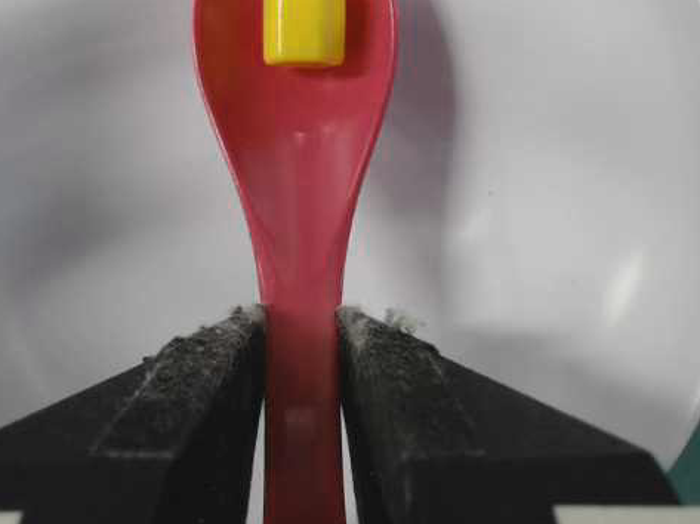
the yellow hexagonal prism block at pixel (x=304, y=21) depth from viewpoint - 16.7 centimeters
the pink-red spoon at pixel (x=301, y=207)-to-white bowl at pixel (x=28, y=221) depth gap - 2.8 centimeters
distance to the surface at (x=401, y=191) minus distance to the surface at (x=585, y=262) - 2.9 centimeters
Euclidean the surface at (x=455, y=33)–the white bowl at pixel (x=28, y=221) - 9.4 centimeters
